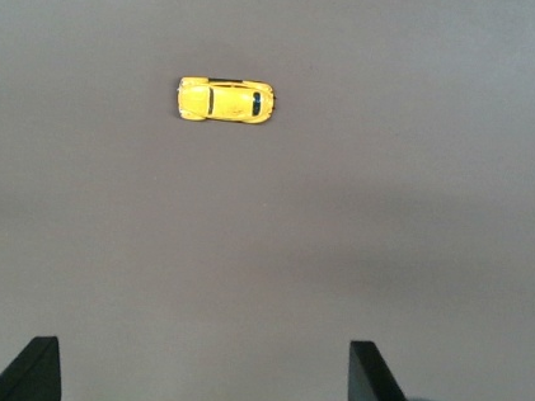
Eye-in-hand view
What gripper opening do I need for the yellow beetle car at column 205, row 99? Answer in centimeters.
4.6 cm.
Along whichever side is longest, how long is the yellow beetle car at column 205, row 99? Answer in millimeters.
104 mm.
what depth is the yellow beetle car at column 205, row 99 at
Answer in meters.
0.531 m.
